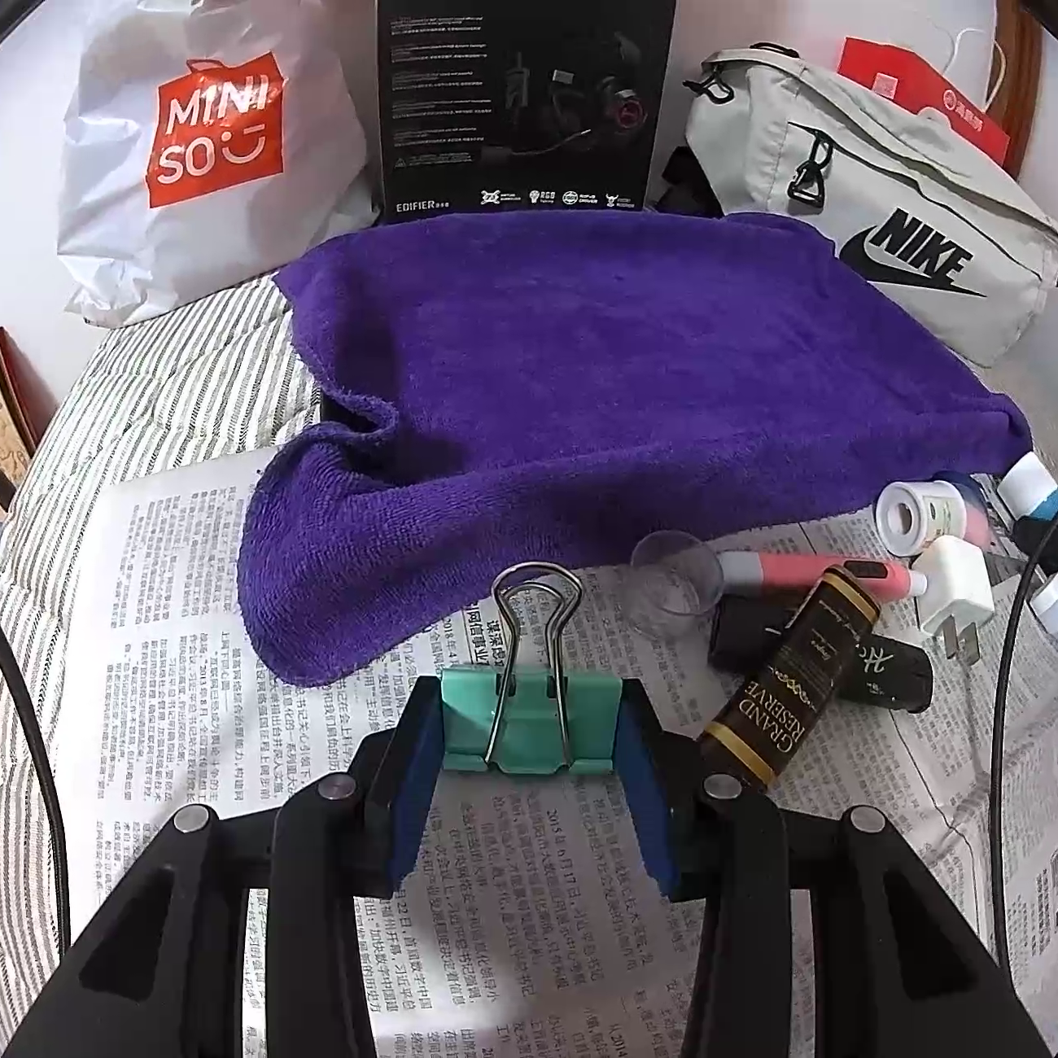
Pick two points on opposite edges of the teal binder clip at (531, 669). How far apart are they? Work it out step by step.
Actual span ≈ 5.5 cm
Edge pixels: (531, 561), (531, 774)
Span in the image = 774 − 561 = 213 px
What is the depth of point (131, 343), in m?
0.23
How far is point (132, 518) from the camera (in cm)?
14.9
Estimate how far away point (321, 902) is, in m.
0.05
